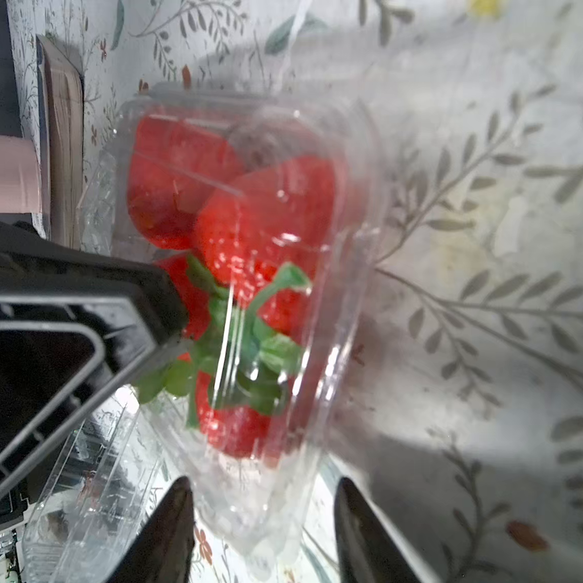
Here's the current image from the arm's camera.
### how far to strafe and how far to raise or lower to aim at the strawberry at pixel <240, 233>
left by 0.008 meters, up by 0.064 meters

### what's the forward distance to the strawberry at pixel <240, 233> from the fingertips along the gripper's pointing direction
0.020 meters

